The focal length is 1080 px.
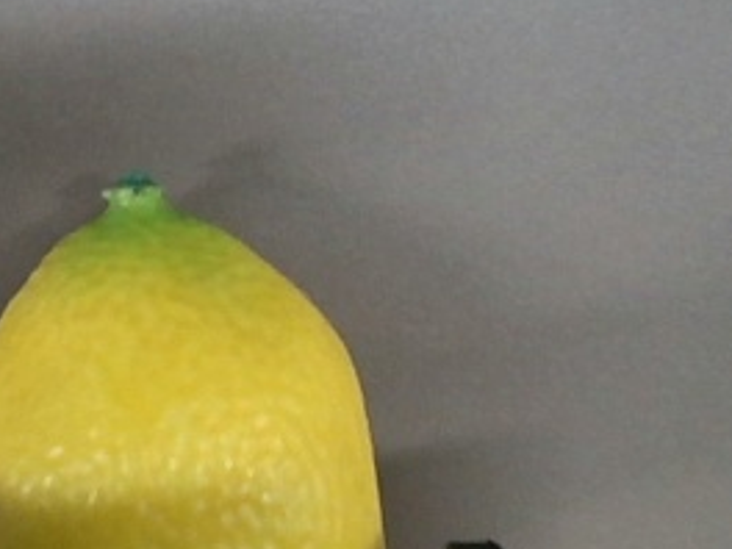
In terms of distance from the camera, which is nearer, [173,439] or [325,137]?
[173,439]

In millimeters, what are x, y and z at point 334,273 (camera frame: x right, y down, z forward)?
(-6, 0, 183)

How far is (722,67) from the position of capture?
18.5cm

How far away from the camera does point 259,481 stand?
0.135 metres

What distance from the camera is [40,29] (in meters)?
0.163

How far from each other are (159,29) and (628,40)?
7.6cm

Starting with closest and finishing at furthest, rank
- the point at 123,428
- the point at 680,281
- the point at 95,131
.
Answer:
the point at 123,428, the point at 95,131, the point at 680,281

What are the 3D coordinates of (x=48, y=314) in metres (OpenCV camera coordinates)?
(-0.043, 0.006, 0.142)

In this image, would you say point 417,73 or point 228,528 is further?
point 417,73

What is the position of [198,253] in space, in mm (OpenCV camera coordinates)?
(-24, -3, 150)

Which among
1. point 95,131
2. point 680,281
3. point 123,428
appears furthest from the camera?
point 680,281

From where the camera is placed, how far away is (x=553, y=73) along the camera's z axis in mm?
180

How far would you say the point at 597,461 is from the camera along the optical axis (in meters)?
0.202

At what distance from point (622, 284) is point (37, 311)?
101 mm

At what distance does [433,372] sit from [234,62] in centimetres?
6.4

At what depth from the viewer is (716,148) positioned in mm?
188

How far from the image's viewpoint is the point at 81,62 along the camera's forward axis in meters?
0.166

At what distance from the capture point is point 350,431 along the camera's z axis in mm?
150

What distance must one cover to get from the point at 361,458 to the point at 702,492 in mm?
83

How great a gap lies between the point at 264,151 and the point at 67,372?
5.6cm

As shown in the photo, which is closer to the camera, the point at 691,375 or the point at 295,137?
the point at 295,137

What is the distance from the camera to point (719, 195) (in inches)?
7.52
